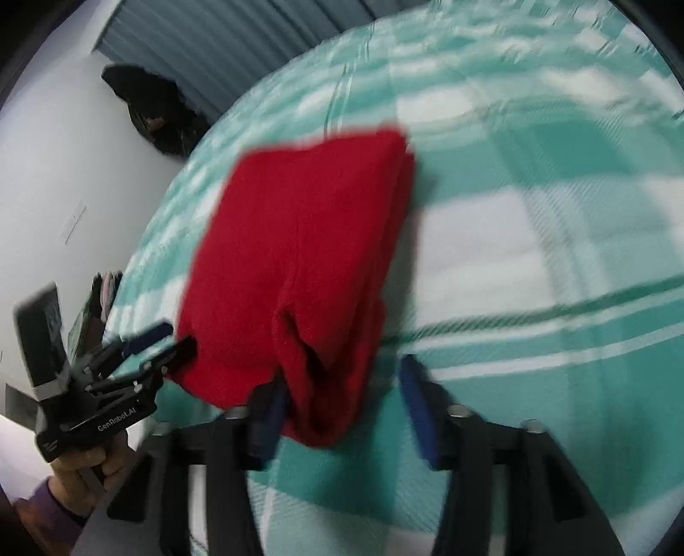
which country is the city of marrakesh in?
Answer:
marrakesh is in morocco.
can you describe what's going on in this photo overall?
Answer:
a folded piece of cloth is lying on a checked fabric surface, with gripper jaws in front of the camera. on the left, a hand holds another black gripper that's at the edge of the cloth. a pale wall and some dark items are in the background.
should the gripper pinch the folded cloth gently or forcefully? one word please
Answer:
gently
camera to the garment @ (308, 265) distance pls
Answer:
The camera's distance to the garment @ (308, 265) comes out to 11.2cm.
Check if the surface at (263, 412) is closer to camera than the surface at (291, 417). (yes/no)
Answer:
yes
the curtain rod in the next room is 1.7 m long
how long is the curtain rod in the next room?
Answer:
the curtain rod in the next room is 1.7 m long.
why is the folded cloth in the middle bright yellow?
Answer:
it isn't yellow, the folded cloth is red.
